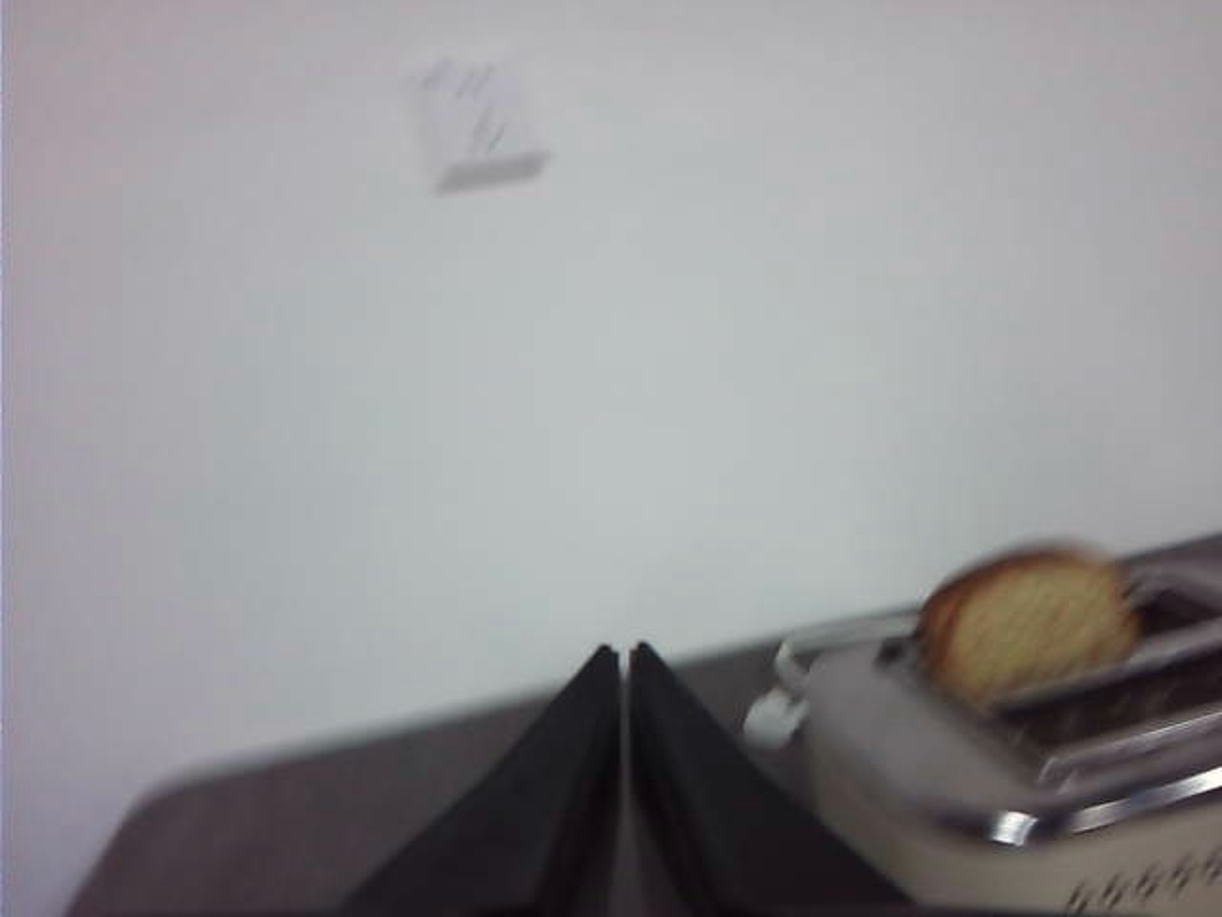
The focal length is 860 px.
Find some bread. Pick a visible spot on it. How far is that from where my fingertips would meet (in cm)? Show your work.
Where the fingertips would meet: pixel (632, 667), depth ≈ 12.3 cm
Bread: pixel (1028, 619), depth ≈ 40.1 cm
Ahead = object depth − fingertip depth = 40.1 − 12.3 = 27.8 cm
Right of the fingertips ≈ 18.4 cm
Down from the fingertips ≈ 4.4 cm
Total distance = √(ahead² + right² + down²) = √(27.8² + 18.4² + 4.4²) = 33.6 cm
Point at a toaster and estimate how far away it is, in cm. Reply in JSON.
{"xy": [1066, 797], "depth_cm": 30.6}
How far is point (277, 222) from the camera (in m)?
0.70
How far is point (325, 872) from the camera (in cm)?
62.0
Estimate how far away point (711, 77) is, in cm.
74.0
